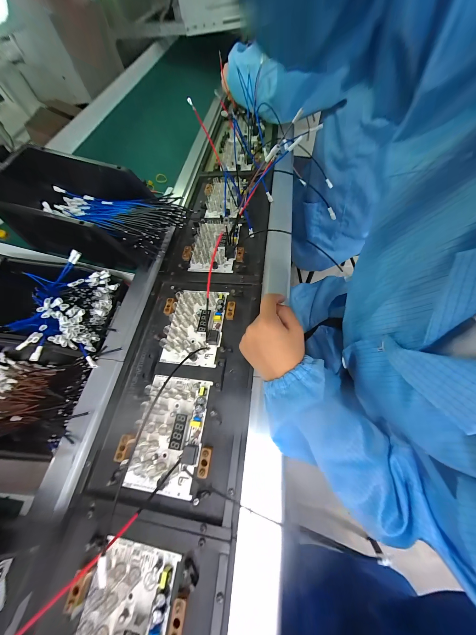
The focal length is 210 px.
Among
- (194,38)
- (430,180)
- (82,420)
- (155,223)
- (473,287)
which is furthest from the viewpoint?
(194,38)

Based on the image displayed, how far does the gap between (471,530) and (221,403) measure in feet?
0.802

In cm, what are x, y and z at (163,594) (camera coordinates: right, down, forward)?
(-7.3, 27.2, 20.8)

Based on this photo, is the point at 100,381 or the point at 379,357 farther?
the point at 100,381

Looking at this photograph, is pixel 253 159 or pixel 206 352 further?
pixel 253 159

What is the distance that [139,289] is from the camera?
0.407 meters

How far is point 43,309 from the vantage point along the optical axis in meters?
0.325

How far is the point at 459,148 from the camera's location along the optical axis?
0.543 ft

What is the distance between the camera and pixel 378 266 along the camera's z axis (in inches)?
10.36

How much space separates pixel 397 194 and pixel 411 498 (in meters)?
0.315

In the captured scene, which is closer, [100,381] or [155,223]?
[100,381]

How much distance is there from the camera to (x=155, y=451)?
0.277 m

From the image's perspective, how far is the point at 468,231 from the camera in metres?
0.165

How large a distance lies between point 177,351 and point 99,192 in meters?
0.367

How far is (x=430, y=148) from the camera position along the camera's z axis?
185mm

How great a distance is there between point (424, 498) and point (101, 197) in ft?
2.183

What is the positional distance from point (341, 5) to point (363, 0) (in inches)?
0.80

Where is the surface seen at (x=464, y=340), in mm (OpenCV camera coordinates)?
(172, 18, 160)

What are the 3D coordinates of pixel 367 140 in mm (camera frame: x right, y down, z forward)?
(345, -472, 565)

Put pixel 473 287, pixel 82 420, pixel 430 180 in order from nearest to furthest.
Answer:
pixel 473 287
pixel 430 180
pixel 82 420

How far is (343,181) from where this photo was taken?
0.634 meters

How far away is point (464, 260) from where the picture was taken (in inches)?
5.81

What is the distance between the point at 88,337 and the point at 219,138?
727mm
